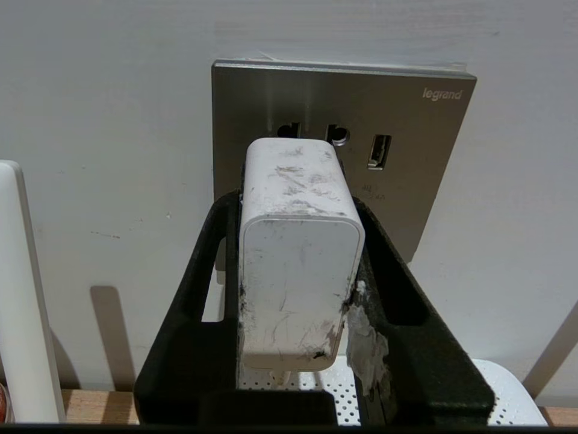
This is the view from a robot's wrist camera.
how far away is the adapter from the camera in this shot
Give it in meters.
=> 0.099
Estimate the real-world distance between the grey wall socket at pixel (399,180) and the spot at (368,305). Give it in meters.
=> 0.071
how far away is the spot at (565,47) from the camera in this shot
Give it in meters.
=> 0.139
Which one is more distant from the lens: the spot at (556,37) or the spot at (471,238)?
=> spot at (471,238)
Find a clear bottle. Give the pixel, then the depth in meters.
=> Not visible
